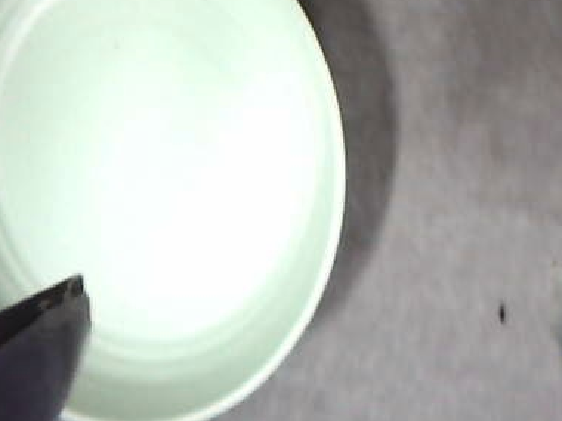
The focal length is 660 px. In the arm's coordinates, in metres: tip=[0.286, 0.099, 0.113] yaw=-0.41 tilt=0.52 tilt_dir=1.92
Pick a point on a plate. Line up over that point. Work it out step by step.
Plate: pixel (120, 152)
Going straight down, the gripper lands at: (433, 238)
Gap right in the picture: about -0.128 m
Gap up in the picture: about 0.029 m
Picture right, in the arm's axes = (cos(yaw), sin(yaw)) = (cos(-0.41), sin(-0.41)) = (0.917, -0.399)
Picture up, in the arm's axes = (-sin(yaw), cos(yaw)) = (0.399, 0.917)
Move = gap right * picture right + gap up * picture up = -0.128 * (0.917, -0.399) + 0.029 * (0.399, 0.917) = (-0.106, 0.078) m
Target = tip + move = (0.286, 0.099) + (-0.106, 0.078) = (0.180, 0.177) m
Length of the move = sqrt((-0.106)^2 + 0.078^2) = 0.132 m
Lined up before the move (within 0.02 m)? 0.132 >= 0.02, so no
